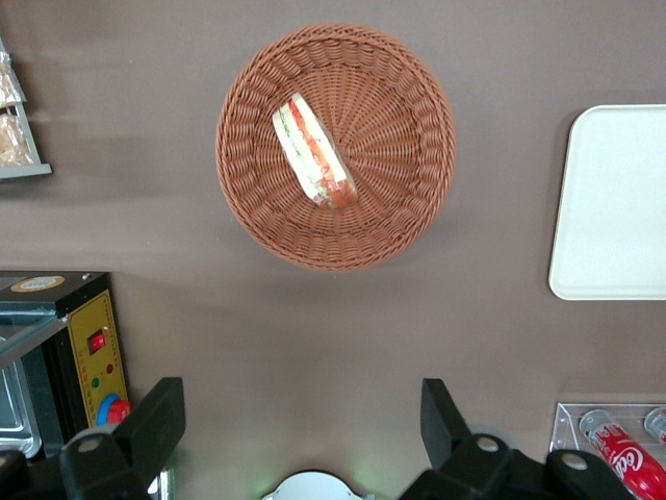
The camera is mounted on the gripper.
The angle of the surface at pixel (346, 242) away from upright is 38 degrees.
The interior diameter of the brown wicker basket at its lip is 11in.
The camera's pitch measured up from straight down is 16 degrees.
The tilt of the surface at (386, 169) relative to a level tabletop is 1 degree.
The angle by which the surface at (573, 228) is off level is 0 degrees.
